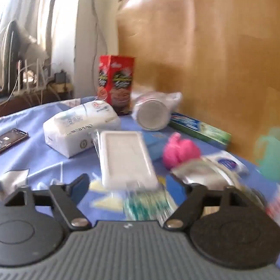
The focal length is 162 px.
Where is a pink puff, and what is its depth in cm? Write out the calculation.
Position in the image: (181, 150)
Edges: (162, 155), (194, 142)
Apparent size = √((194 - 162)² + (155 - 142)²) = 35 px
Actual size ≈ 5.8 cm
Depth = focal length × actual size / apparent size = 162 × 5.8 / 35 = 26.8 cm
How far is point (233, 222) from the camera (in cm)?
4.9
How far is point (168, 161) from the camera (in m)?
0.259
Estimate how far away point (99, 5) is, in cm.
57.9
